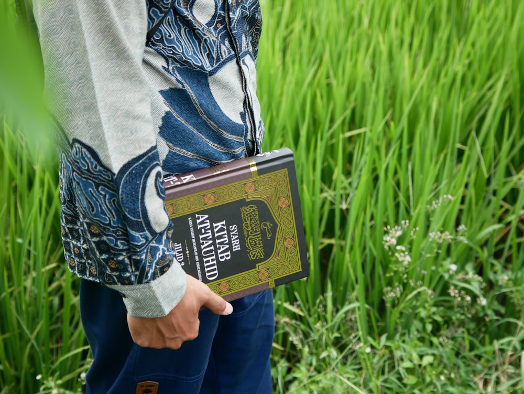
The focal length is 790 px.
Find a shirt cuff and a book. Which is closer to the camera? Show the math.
Shirt cuff: at (154, 294), depth ~ 97.9 cm
Book: at (239, 224), depth ~ 114.8 cm
Comparison: 97.9 < 114.8
Closer to the camera: shirt cuff
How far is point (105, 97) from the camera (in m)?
0.92
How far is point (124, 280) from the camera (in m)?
0.98
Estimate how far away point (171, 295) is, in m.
0.99
